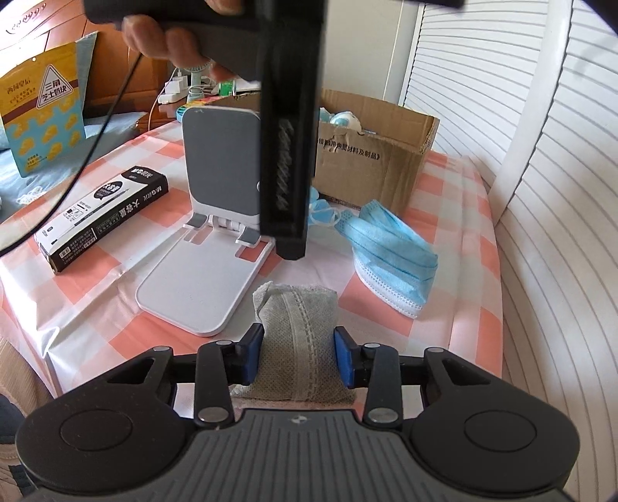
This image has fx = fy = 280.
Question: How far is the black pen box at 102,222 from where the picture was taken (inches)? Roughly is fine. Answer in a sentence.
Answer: I'd say 9 in.

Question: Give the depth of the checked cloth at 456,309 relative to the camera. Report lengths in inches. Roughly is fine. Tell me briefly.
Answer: Maybe 8 in.

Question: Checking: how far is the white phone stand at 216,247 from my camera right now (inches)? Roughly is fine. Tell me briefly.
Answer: About 9 in.

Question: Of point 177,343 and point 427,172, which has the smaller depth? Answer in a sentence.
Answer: Point 177,343 is closer.

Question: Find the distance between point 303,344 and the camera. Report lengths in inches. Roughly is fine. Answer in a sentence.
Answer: The depth is 5 in.

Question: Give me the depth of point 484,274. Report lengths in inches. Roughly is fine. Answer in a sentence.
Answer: Its depth is about 9 in.

